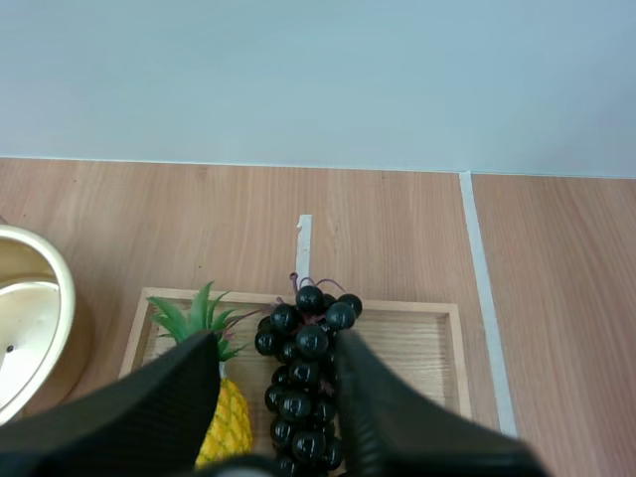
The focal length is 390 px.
* **pixel <278, 354> z-depth:** 28.1 centimetres
* **pixel <190, 200> range from camera:** 38.7 centimetres
* **closer: pixel <78, 190> or pixel <67, 79>:** pixel <67, 79>
* **Euclidean pixel <67, 79>–pixel <78, 190>:** 12.0 centimetres
* **pixel <42, 137> observed depth:** 38.0 centimetres
* **camera range to pixel <493, 286>:** 34.4 centimetres
* **pixel <239, 97> camera range:** 32.6 centimetres
